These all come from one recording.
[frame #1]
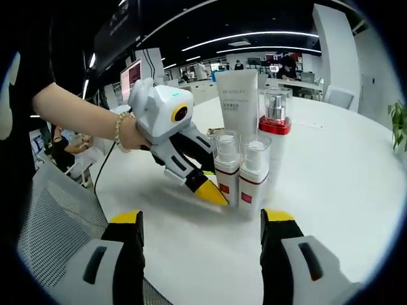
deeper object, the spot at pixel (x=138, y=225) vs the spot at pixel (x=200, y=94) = spot at pixel (x=200, y=94)
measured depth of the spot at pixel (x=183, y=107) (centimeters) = 16
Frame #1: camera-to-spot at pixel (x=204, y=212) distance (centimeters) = 20
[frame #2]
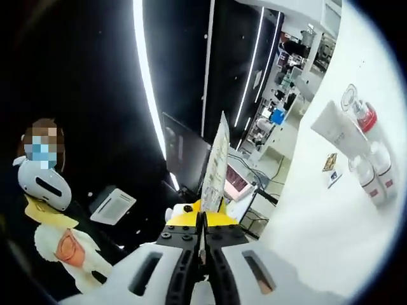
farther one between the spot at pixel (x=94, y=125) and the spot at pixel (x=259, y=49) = spot at pixel (x=259, y=49)
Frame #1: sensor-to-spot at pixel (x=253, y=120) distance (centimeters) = 15
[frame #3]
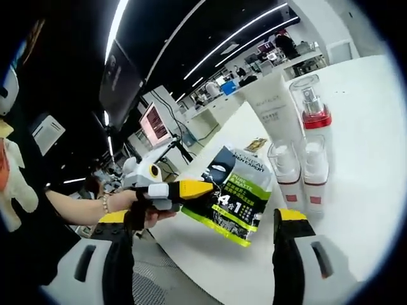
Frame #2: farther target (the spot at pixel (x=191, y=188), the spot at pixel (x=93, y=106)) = spot at pixel (x=93, y=106)
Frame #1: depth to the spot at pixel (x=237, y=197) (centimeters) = 18
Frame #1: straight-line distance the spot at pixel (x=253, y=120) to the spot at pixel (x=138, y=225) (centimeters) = 16
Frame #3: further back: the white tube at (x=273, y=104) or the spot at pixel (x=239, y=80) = spot at pixel (x=239, y=80)
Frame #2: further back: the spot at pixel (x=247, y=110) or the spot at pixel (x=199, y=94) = spot at pixel (x=247, y=110)
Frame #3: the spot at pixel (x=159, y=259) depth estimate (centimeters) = 23
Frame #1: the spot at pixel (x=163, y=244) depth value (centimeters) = 16
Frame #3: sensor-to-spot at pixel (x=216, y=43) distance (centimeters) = 349
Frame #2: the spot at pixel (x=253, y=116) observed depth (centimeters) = 562
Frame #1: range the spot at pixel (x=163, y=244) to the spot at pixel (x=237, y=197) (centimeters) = 13
